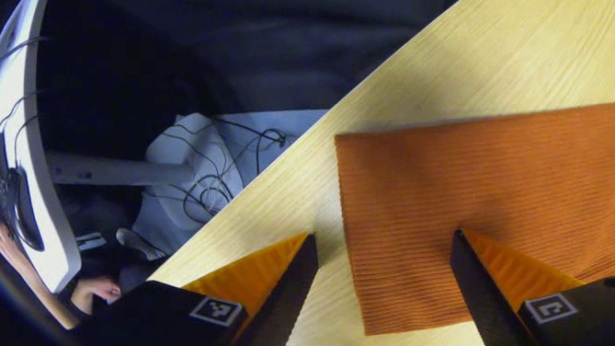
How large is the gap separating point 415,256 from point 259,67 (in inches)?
34.22

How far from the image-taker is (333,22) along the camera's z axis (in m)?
0.633

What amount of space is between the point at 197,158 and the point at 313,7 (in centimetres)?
70.5

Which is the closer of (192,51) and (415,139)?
(415,139)

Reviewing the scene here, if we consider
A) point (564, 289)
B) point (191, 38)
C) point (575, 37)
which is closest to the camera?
point (564, 289)

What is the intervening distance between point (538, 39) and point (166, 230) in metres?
1.328

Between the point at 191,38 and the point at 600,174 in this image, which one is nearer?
the point at 600,174

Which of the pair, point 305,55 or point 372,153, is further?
point 305,55

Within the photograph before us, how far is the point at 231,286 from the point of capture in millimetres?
105

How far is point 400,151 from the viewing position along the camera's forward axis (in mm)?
136

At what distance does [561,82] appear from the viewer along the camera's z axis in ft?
0.363

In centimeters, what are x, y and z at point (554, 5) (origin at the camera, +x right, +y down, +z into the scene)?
(14.9, -11.4, 10.4)

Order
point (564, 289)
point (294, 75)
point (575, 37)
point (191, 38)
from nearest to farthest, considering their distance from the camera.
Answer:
point (564, 289) → point (575, 37) → point (191, 38) → point (294, 75)

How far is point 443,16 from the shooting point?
126 mm

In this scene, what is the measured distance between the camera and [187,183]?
1034 millimetres

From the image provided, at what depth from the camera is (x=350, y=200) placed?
0.471ft

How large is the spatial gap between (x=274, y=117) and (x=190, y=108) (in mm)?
347

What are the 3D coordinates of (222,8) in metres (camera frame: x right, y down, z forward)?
(-0.227, -0.405, 0.566)

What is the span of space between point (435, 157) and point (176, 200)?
3.618ft

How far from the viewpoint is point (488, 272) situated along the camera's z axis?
92 millimetres

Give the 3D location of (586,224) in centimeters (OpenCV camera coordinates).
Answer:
(15.6, 4.7, 11.3)

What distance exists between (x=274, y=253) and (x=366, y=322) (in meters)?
0.073

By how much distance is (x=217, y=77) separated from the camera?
950mm
